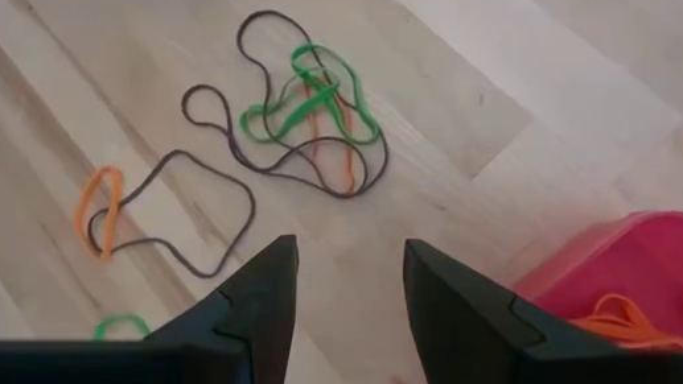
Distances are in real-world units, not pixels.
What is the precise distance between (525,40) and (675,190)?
10.8 cm

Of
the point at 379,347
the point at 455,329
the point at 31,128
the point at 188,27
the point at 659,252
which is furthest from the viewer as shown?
the point at 31,128

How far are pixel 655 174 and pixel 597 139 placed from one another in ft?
0.10

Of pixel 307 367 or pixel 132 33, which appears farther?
pixel 132 33

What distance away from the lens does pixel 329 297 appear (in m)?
0.27

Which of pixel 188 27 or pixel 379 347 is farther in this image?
pixel 188 27

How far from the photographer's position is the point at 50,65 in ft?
1.08

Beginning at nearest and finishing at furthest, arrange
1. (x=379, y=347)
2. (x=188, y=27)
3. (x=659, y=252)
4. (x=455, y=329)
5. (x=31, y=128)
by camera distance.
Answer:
(x=455, y=329) → (x=659, y=252) → (x=379, y=347) → (x=188, y=27) → (x=31, y=128)

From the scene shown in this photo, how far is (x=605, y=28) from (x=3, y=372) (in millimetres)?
279

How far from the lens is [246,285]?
0.07 meters

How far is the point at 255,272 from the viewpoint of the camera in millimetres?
82

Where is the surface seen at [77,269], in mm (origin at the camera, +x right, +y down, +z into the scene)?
(-207, 61, 323)

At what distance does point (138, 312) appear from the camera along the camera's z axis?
0.31 metres

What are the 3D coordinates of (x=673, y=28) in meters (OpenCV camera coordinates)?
(0.167, -0.083, 0.225)

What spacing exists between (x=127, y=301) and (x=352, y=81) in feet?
0.75

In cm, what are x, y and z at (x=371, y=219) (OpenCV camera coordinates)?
(1.8, 1.7, 26.4)

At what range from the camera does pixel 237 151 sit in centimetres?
28.7

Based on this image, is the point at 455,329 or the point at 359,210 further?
the point at 359,210

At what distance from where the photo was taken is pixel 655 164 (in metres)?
0.23

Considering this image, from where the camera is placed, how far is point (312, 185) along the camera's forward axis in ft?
0.89

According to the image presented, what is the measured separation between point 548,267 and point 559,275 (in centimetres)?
1.4

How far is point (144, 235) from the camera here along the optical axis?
307mm

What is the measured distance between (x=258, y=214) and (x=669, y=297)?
0.753 feet
